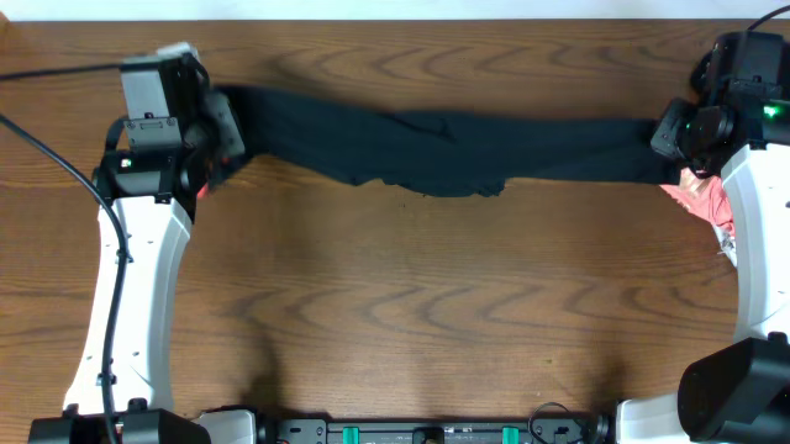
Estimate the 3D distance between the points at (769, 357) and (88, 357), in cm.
49.5
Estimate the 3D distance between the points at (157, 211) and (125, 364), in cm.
12.8
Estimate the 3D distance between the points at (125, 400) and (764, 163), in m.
0.539
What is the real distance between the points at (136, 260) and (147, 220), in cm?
3.7
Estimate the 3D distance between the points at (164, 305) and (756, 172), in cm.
50.9
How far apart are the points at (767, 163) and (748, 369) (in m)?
0.181
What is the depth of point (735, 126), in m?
0.508
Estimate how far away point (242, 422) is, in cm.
65.9
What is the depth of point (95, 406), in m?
0.398
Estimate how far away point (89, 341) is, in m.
0.423
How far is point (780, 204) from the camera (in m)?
0.460
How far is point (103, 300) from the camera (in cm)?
43.8
